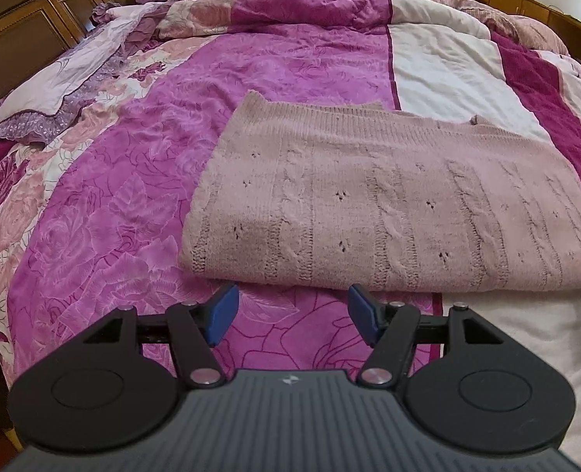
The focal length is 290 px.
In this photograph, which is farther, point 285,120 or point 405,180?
point 285,120

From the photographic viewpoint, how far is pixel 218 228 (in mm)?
191

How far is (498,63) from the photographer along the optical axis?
43.7 centimetres

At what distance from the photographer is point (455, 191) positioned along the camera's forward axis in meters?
0.222

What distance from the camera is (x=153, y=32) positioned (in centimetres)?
59.2

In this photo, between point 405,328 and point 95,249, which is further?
point 95,249

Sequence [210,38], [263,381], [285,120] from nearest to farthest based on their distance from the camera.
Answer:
[263,381]
[285,120]
[210,38]

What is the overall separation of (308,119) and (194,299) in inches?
8.87

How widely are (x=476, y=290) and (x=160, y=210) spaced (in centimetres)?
27.3

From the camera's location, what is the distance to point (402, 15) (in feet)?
1.670

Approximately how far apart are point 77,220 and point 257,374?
286mm

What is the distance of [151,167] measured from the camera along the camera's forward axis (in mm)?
286

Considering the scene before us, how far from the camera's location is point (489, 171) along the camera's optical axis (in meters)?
0.237

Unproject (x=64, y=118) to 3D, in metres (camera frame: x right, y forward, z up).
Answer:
(-0.412, 0.373, 0.206)

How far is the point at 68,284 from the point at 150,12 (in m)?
0.766

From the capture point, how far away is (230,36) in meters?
0.561

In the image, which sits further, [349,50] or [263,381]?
[349,50]

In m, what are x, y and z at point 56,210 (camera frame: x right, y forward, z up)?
(-0.274, 0.256, 0.026)

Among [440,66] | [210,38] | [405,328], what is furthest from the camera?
[210,38]

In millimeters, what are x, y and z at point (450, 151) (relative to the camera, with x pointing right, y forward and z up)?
(169, 263, 87)

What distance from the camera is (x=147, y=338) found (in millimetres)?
87

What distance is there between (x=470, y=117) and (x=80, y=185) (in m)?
0.524

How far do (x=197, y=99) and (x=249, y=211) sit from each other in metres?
0.267
